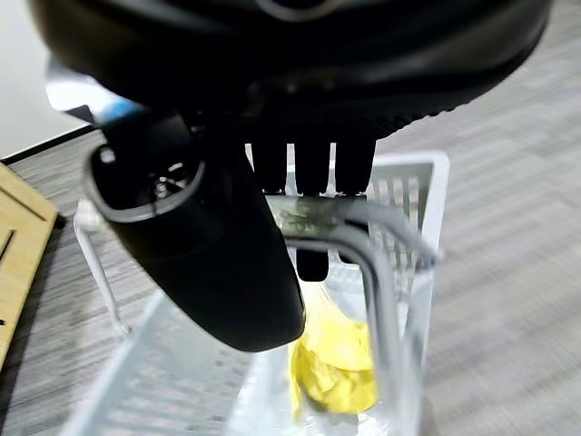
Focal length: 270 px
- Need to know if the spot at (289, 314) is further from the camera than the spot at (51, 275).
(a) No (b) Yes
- (a) No
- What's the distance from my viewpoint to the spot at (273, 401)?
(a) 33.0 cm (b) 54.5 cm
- (a) 33.0 cm
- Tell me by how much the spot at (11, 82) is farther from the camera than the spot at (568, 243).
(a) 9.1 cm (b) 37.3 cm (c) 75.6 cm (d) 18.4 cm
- (c) 75.6 cm
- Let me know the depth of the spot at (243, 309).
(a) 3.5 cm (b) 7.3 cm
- (b) 7.3 cm
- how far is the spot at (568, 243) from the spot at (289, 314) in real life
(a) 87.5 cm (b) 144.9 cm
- (a) 87.5 cm
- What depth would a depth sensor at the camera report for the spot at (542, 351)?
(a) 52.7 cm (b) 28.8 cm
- (a) 52.7 cm
